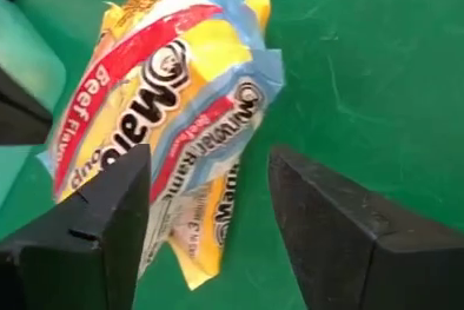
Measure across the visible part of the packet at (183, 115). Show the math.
Physical size ≈ 8.0 cm
Edges: (81, 80), (248, 138)
Size in the image = sqrt((248 - 81)^2 + (138 - 80)^2) = 177 px
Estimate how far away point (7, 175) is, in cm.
34.9
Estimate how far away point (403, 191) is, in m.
0.160
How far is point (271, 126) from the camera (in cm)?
20.5
